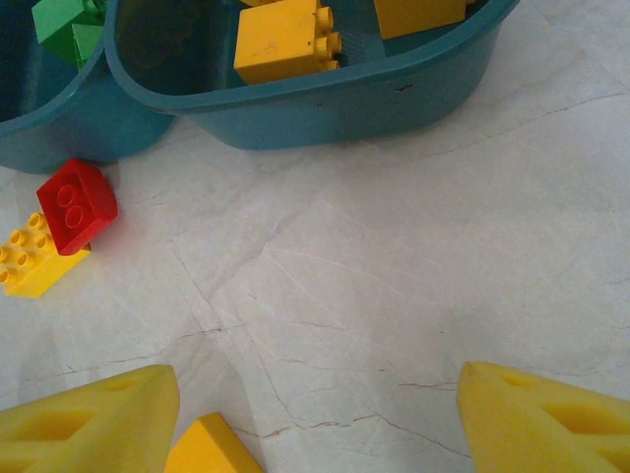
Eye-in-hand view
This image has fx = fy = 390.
Please report the distance between the lens and the red lego.
(1) 2 in
(2) 5 in
(3) 4 in
(4) 8 in
4
Wider than 1 in? I mean the red lego.
(1) Yes
(2) No
1
